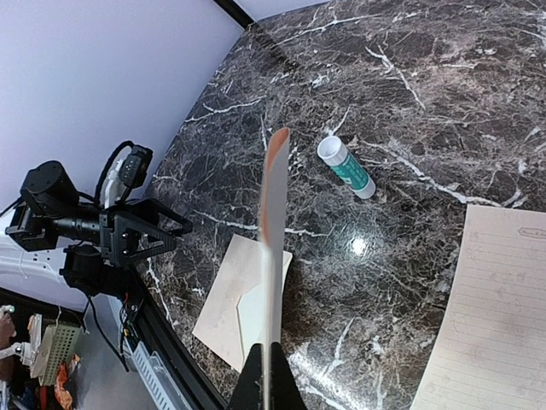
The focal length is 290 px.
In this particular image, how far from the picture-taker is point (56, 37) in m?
0.487

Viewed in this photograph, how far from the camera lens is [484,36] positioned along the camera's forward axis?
0.259m

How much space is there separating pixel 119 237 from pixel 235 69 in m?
0.499

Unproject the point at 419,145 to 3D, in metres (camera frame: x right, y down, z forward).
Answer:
(0.167, -0.065, 0.282)

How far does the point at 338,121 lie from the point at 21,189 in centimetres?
43.2

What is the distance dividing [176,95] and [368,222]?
2.113 ft

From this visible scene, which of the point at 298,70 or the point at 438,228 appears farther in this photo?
the point at 298,70

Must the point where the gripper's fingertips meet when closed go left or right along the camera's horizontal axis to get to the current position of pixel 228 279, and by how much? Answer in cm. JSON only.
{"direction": "left", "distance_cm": 5.1}

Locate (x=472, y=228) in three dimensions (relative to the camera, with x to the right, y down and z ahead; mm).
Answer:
(185, 20, 216)

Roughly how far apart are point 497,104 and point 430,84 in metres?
0.090

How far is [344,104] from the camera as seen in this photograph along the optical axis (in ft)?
1.238

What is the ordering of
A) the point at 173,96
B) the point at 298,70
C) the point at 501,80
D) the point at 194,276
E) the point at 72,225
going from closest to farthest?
the point at 501,80 < the point at 72,225 < the point at 194,276 < the point at 298,70 < the point at 173,96

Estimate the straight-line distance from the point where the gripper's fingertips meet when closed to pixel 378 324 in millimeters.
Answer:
190

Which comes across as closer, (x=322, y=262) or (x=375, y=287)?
(x=375, y=287)

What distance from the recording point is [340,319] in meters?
0.268

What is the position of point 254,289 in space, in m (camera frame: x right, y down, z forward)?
(-0.013, 0.104, 0.352)

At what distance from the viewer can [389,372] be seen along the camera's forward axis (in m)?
0.215

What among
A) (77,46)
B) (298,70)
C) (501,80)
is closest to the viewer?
(501,80)

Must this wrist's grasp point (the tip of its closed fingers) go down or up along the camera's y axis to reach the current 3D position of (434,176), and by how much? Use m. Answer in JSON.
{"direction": "up", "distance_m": 0.081}

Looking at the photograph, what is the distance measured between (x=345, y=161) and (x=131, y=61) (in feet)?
2.116

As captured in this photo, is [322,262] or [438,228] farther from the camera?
[322,262]

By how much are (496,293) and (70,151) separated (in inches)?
31.62

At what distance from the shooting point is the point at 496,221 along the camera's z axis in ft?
0.663

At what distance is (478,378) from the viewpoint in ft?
0.532

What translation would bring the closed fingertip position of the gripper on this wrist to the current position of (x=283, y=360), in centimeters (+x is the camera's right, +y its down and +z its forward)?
(0.5, -0.6, -1.4)

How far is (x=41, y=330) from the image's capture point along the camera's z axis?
601 mm

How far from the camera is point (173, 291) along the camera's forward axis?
46.2cm
